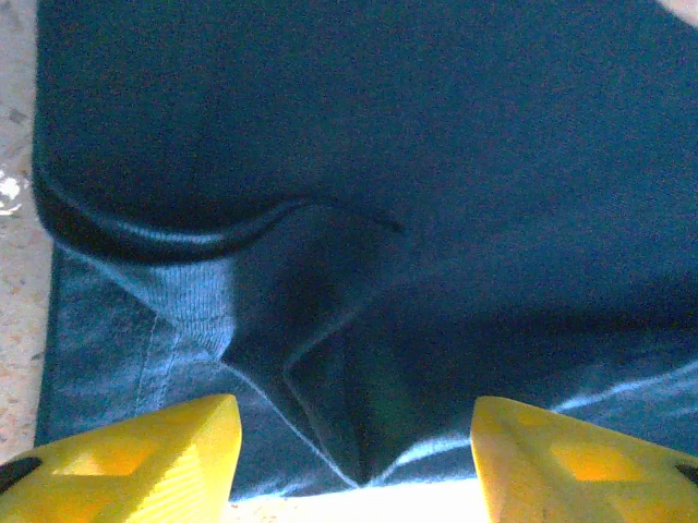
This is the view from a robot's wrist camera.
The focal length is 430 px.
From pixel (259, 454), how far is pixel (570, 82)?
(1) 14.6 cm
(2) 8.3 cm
1
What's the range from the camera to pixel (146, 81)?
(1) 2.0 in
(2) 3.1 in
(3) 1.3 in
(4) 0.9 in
2
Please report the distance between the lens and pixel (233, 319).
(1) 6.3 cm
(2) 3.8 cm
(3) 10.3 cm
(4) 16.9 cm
3
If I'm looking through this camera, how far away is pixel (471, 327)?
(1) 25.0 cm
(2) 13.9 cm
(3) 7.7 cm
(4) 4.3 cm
2
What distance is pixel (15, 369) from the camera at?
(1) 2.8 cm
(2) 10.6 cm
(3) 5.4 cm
2
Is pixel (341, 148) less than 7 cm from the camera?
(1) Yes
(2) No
2
